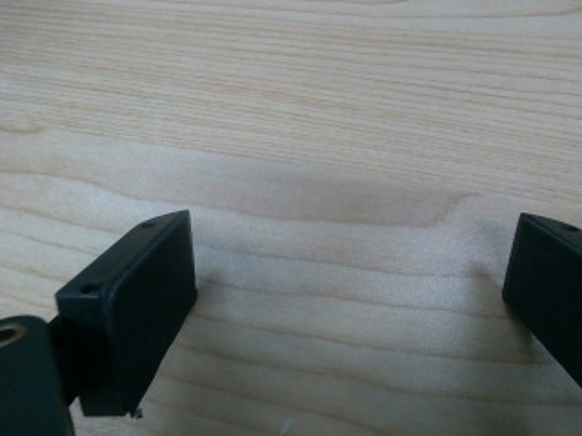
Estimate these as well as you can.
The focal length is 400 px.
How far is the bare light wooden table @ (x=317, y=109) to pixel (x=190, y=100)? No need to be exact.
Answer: 0.05 metres
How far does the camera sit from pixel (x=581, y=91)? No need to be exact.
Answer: 0.14 metres
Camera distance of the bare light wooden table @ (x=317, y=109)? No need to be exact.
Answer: 0.15 metres
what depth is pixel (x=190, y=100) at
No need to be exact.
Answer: 0.15 metres
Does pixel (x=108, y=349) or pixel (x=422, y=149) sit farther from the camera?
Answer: Pixel (x=422, y=149)
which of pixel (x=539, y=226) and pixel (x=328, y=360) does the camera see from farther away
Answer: Pixel (x=328, y=360)
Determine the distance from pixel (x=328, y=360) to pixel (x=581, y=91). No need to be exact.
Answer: 0.13 metres
